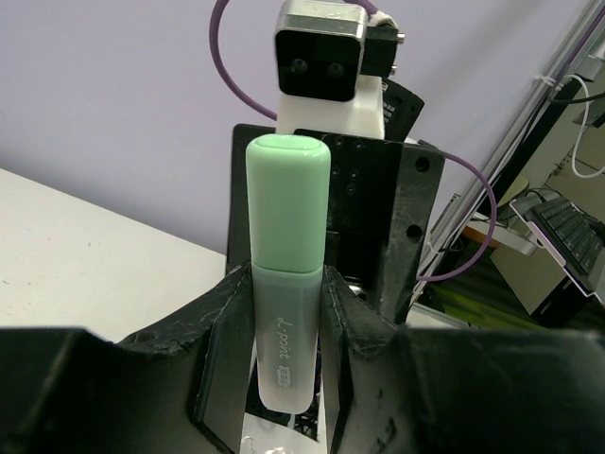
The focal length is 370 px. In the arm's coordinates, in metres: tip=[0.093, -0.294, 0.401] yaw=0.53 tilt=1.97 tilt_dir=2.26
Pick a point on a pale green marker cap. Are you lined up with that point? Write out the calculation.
Pale green marker cap: pixel (286, 165)
Going straight down, the gripper lands: below the picture
Offset right in the picture ≈ -0.017 m
Offset up in the picture ≈ -0.033 m (measured in the arm's xy plane; from this camera angle, the point appears above the landing spot)
Picture right, in the arm's axes = (cos(yaw), sin(yaw)) = (cos(0.53), sin(0.53)) = (0.863, 0.506)
Picture up, in the arm's axes = (-sin(yaw), cos(yaw)) = (-0.506, 0.863)
Move = offset right · picture right + offset up · picture up = -0.017 · (0.863, 0.506) + (-0.033) · (-0.506, 0.863) = (0.002, -0.037) m
Goal = tip + move = (0.093, -0.294) + (0.002, -0.037) = (0.095, -0.331) m
Distance to move = √(0.002² + (-0.037)²) = 0.037 m
Lined up (within 0.02 m)? 0.037 ≥ 0.02, so no
